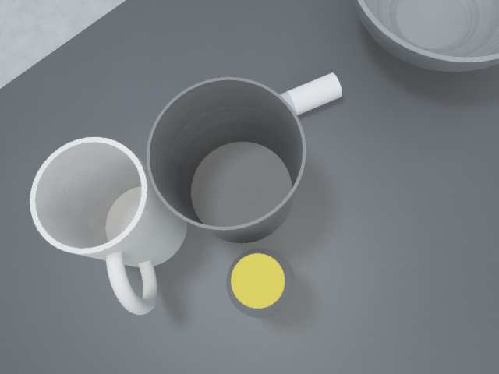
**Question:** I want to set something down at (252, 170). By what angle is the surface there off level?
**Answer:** 0°

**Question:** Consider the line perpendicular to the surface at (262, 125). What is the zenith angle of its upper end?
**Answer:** 87°

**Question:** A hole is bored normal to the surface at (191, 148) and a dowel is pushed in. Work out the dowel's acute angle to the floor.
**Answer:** 3°

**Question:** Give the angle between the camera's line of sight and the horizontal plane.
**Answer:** 75°

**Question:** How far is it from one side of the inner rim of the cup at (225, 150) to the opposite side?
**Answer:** 0.09 m

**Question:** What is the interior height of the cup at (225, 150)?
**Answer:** 0.10 m

